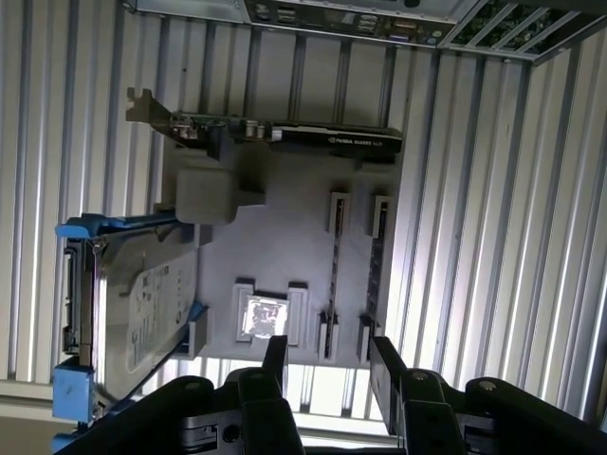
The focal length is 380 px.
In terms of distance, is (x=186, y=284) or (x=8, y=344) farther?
(x=8, y=344)

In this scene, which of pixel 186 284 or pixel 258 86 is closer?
pixel 186 284

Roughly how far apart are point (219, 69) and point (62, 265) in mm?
228

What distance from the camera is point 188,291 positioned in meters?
0.307

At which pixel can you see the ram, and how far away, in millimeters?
[374,275], 324 millimeters

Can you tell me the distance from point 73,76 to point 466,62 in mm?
342

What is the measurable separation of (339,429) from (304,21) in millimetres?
361

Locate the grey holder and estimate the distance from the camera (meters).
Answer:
[275,238], 0.328 meters

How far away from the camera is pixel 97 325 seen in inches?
7.39

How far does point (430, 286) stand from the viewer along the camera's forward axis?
34.0 cm

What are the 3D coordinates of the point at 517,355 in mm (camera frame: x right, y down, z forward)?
(200, 117, 347)

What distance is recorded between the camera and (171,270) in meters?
0.269

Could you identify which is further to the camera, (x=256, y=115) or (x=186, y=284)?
(x=256, y=115)

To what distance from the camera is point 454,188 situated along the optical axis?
1.089 ft

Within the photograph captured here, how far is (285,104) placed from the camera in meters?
0.325

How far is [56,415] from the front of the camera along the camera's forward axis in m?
0.186

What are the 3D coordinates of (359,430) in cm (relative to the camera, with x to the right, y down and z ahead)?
(5.3, 19.0, 35.4)

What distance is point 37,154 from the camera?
33.0cm

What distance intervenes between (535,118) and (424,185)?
0.373 feet
